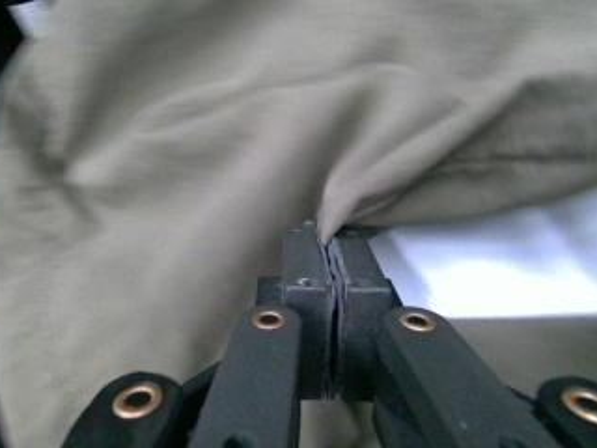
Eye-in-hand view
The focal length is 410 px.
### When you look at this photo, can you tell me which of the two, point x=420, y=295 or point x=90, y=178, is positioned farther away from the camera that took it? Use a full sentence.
Of point x=420, y=295 and point x=90, y=178, the one with the larger depth is point x=90, y=178.

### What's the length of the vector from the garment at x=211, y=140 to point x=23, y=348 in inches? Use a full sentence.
As the crow flies, the garment at x=211, y=140 to point x=23, y=348 is 4.2 in.

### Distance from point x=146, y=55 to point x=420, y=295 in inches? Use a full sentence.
The distance from point x=420, y=295 to point x=146, y=55 is 5.6 in.

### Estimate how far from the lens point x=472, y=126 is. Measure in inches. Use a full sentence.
The picture puts point x=472, y=126 at a depth of 4.7 in.

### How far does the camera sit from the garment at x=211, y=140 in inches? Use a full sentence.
The distance from the camera to the garment at x=211, y=140 comes out to 6.2 in.

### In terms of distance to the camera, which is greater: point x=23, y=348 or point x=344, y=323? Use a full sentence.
Of point x=23, y=348 and point x=344, y=323, the more remote from the camera is point x=23, y=348.

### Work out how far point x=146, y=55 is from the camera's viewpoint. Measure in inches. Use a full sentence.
In this image, the depth of point x=146, y=55 is roughly 6.5 in.

